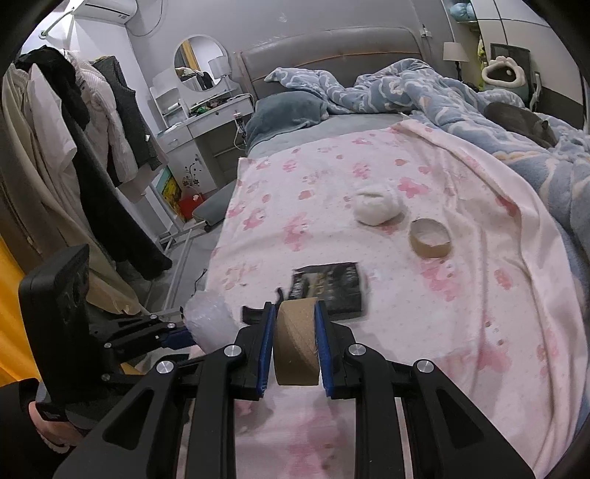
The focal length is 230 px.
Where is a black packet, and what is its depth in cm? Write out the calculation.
Location: (328, 287)
Edge pixels: (287, 296), (362, 289)
Apparent span = √((362 − 287)² + (296 − 289)²) = 75 px
Physical span ≈ 7.2 cm
Depth = focal length × physical span / apparent span = 230 × 7.2 / 75 = 22.1 cm
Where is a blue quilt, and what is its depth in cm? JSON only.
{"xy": [442, 95], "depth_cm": 40.1}
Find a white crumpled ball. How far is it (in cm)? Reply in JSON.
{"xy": [376, 208], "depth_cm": 25.8}
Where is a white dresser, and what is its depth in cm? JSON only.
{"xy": [199, 129], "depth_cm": 134.1}
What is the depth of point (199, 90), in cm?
136.7
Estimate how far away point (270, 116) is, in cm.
90.8
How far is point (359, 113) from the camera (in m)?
0.845
